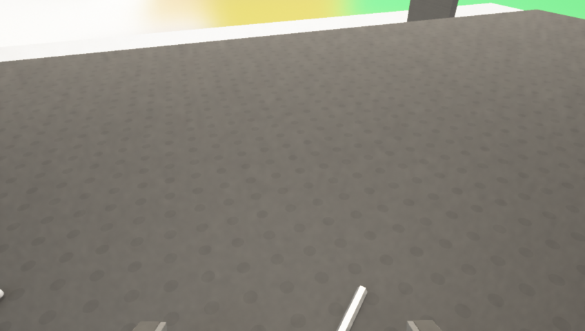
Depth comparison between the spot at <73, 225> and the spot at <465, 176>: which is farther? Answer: spot at <465, 176>
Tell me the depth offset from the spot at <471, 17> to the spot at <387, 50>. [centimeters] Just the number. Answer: -15.2
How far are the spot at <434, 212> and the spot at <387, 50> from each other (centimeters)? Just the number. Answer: 31.9
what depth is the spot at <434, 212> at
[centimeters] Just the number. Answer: 19.8
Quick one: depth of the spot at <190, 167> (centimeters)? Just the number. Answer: 24.0
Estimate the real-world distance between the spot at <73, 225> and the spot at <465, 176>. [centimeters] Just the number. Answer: 24.3
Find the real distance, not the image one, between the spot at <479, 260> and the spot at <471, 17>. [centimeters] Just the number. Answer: 58.4
